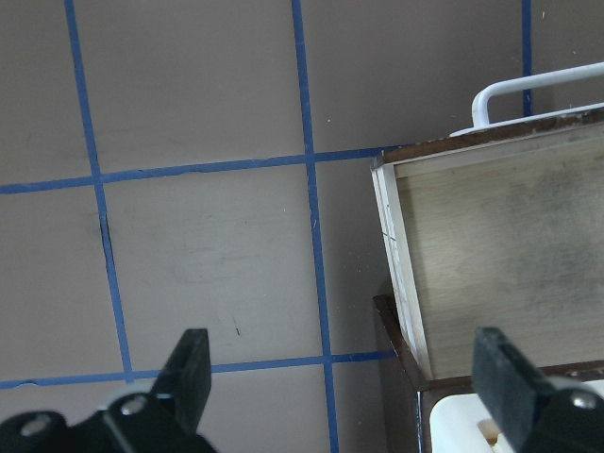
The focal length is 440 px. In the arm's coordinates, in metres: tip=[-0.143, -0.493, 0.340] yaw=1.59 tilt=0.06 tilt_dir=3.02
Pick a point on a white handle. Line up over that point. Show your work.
White handle: at (588, 71)
Spot straight below the gripper: (324, 215)
Gap right in the image ≈ 0.198 m
Gap up in the image ≈ 0.125 m
Image right, in the arm's axes = (cos(yaw), sin(yaw)) = (cos(1.59), sin(1.59)) = (-0.019, 1.000)
Image up, in the arm's axes = (-sin(yaw), cos(yaw)) = (-1.000, -0.019)
Move = gap right · image right + gap up · image up = 0.198 · (-0.019, 1.000) + 0.125 · (-1.000, -0.019) = (-0.129, 0.196) m
Target = tip + move = (-0.143, -0.493) + (-0.129, 0.196) = (-0.272, -0.297) m
Distance to move = √((-0.129)² + 0.196²) = 0.235 m
Lined up before the move (within 0.02 m)? 0.235 ≥ 0.02, so no
